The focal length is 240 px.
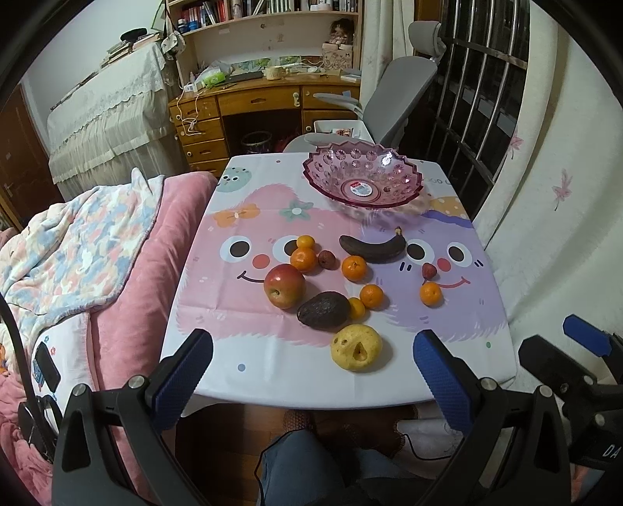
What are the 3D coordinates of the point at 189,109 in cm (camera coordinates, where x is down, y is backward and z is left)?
(-93.4, -109.7, 73.3)

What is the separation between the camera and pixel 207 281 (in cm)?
43.1

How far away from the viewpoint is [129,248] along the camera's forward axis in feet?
2.092

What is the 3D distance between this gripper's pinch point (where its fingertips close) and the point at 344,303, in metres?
0.226

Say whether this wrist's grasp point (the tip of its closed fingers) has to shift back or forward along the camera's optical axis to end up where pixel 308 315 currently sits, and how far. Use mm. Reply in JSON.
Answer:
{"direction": "forward", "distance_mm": 221}

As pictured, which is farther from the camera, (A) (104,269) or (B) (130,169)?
(B) (130,169)

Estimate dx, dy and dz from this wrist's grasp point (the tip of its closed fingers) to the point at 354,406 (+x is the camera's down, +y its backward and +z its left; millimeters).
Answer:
(175, -176, -65)

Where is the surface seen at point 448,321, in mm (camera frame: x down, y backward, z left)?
(103, -370, -248)

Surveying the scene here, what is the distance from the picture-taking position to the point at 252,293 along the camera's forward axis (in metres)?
0.416

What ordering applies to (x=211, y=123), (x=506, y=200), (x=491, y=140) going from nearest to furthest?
(x=506, y=200) → (x=491, y=140) → (x=211, y=123)

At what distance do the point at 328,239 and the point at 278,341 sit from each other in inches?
8.81

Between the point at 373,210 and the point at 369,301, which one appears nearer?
the point at 369,301

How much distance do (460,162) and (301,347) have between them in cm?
81.1

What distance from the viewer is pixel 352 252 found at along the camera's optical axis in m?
0.440

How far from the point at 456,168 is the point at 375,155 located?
396 mm

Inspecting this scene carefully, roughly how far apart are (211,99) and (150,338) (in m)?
1.295

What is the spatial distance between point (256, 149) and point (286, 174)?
3.812 ft

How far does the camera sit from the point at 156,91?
989mm

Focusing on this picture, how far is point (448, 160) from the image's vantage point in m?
0.770

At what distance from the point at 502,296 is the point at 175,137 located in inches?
73.88

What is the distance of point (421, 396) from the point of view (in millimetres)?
304

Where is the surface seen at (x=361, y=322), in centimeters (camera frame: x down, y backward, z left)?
(9.6, -38.1, -8.4)

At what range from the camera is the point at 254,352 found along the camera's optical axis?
0.357 metres

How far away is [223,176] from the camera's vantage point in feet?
2.028

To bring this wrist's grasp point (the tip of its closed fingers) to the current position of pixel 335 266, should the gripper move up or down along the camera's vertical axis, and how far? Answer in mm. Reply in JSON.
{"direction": "up", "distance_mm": 31}

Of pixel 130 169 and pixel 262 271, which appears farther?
pixel 130 169

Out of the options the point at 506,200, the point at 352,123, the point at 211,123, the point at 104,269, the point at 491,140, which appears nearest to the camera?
the point at 506,200
